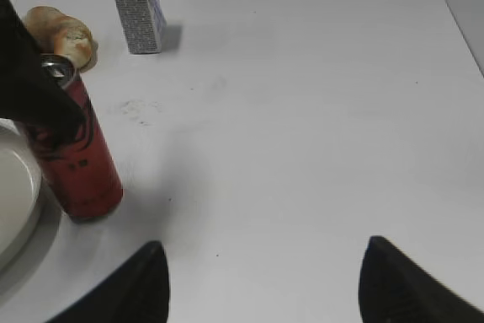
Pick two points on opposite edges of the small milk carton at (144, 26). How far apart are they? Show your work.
Actual size ≈ 5.9 cm
Endpoints: (122, 26), (165, 26)
Apparent size = 165 - 122 = 43 px
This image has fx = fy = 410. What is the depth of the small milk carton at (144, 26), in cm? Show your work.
Distance = focal length × actual size / apparent size = 410 × 5.9 / 43 = 56.3 cm
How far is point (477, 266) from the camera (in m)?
0.34
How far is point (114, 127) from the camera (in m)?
0.48
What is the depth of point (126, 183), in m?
0.42
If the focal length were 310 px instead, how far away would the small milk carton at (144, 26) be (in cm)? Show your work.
Distance = focal length × actual size / apparent size = 310 × 5.9 / 43 = 42.5 cm
